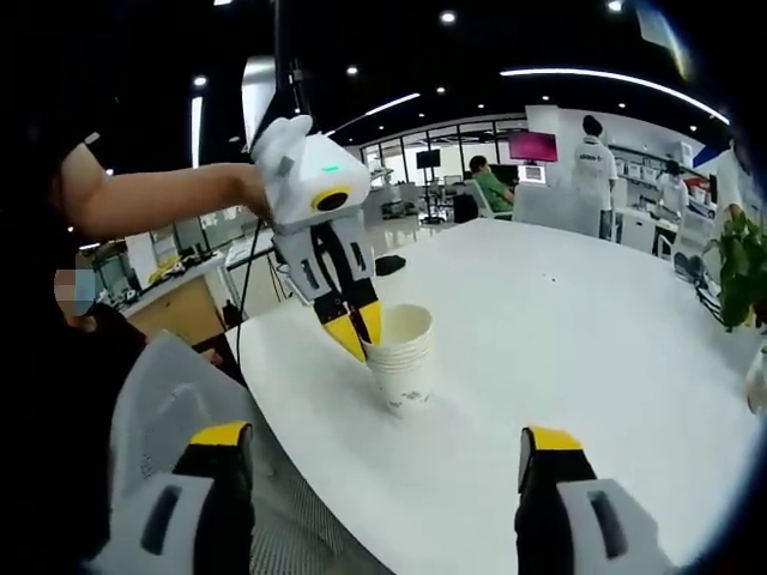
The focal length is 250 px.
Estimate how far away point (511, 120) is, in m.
3.808
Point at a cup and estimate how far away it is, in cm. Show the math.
Position in the image: (400, 362)
Edge pixels: (366, 362), (433, 359)
Size in pixels = √((433 - 366)² + (362 - 359)²) = 67 px
Actual size ≈ 6.4 cm
Distance from the camera = focal length · actual size / size in pixels = 250 · 6.4 / 67 = 23.9 cm
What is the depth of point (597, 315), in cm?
35.6
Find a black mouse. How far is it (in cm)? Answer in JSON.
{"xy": [387, 264], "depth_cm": 65.9}
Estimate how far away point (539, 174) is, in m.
2.274
